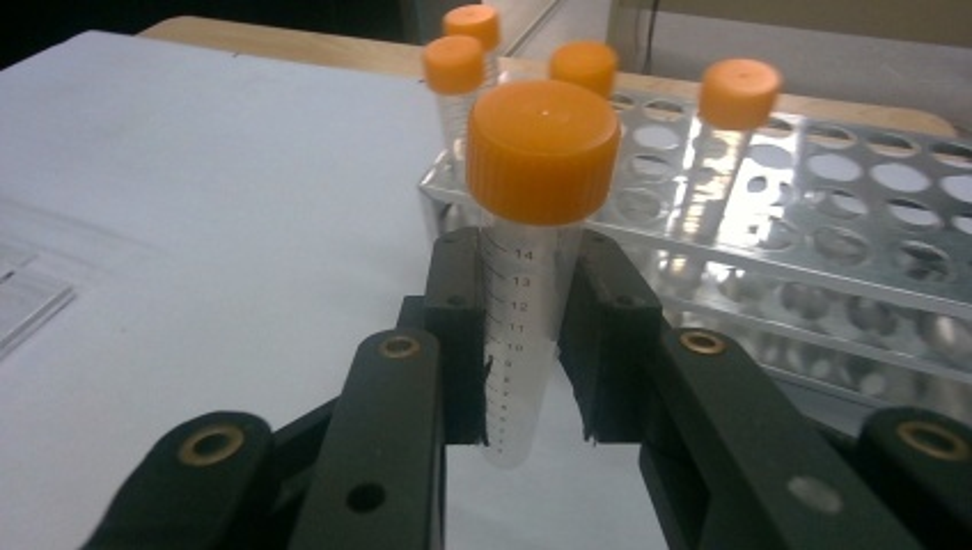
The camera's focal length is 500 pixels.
**Question:** Is the wide orange screw cap at (x=455, y=51) narrow enough for fingers limited to a 49 mm opening?
(A) No
(B) Yes
**Answer:** B

**Question:** Along the camera's axes, how far is it from the orange-capped tube at (x=581, y=60) to the wide orange screw cap at (x=455, y=51) in each of left/right, up/down and forward/back?
(A) left by 39 mm; up by 9 mm; forward by 15 mm
(B) right by 39 mm; up by 9 mm; forward by 15 mm
**Answer:** A

